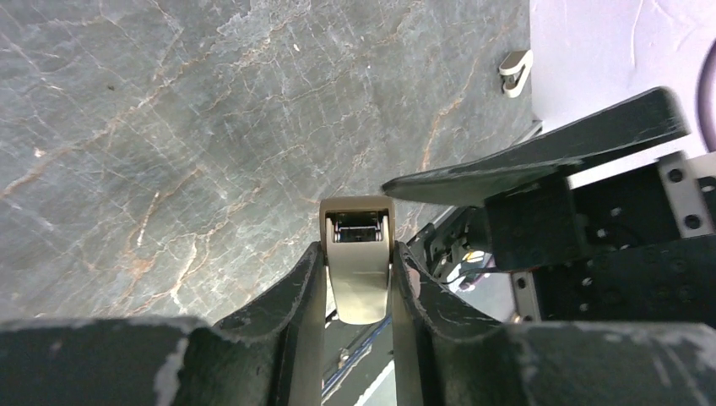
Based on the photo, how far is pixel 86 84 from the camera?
18.1cm

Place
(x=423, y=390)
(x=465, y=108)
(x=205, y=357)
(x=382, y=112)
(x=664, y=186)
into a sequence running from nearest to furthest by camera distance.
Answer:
(x=205, y=357) → (x=423, y=390) → (x=664, y=186) → (x=382, y=112) → (x=465, y=108)

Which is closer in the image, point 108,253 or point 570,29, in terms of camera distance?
point 108,253

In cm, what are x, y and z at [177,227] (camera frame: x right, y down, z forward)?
(-11.6, 1.4, 22.6)

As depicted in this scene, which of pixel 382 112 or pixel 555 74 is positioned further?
pixel 555 74

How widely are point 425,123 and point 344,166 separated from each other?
0.427 ft

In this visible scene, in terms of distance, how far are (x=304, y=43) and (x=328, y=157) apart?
90 millimetres

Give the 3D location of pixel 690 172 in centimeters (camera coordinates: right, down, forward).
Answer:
(13.5, -1.3, 14.9)

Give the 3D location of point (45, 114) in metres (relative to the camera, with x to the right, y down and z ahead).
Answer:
(-0.152, -0.043, 0.172)

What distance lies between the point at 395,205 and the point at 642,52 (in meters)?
0.459

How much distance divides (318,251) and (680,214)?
0.149 meters

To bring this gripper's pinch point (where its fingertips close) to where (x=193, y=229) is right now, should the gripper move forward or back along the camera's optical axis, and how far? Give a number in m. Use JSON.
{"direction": "forward", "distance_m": 0.084}

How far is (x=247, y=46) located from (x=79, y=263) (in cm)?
16.1

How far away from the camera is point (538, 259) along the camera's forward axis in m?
0.183

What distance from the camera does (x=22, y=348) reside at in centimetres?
3.3

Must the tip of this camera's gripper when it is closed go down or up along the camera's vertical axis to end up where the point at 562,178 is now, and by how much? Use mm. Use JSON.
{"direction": "up", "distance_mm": 31}

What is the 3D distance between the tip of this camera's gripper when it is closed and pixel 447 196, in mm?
59

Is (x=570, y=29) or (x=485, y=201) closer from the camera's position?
(x=485, y=201)

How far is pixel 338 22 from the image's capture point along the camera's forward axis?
0.959ft

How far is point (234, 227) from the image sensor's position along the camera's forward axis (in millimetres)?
254

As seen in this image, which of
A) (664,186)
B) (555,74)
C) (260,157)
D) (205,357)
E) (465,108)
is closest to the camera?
(205,357)

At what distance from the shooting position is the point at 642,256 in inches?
5.90

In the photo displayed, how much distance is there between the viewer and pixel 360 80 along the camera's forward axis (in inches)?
12.61

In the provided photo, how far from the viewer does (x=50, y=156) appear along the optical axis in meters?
0.176

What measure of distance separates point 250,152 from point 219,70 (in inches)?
2.20

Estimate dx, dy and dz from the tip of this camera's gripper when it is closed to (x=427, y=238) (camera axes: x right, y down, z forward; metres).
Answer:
(0.079, 0.023, 0.291)

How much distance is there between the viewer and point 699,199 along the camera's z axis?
0.146 meters
